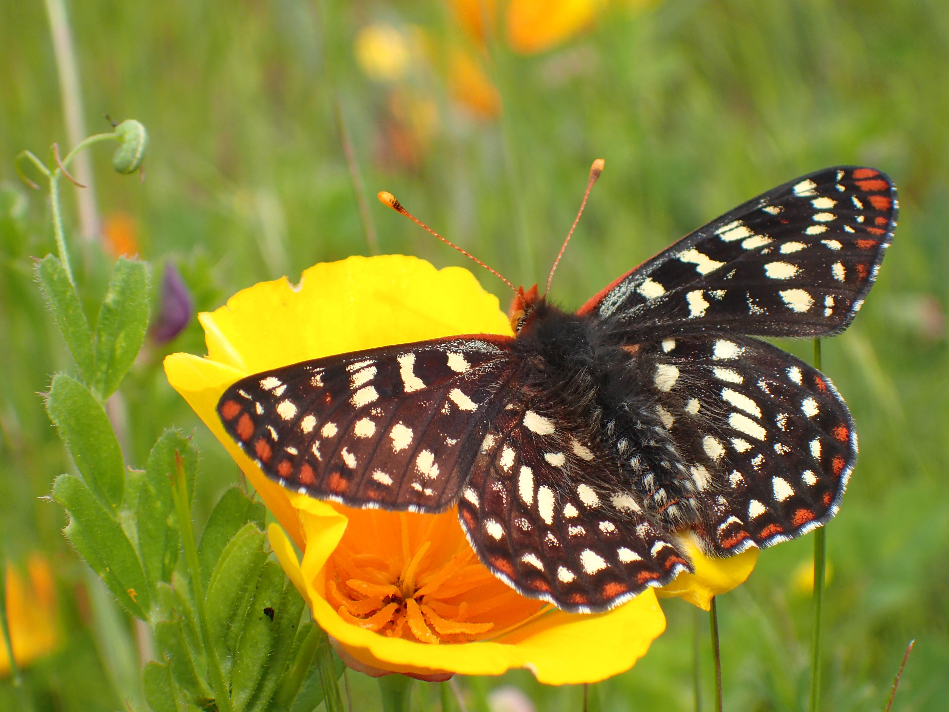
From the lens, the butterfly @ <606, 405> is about 3.7 inches away.
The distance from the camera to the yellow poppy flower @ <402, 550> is 3.4 inches.
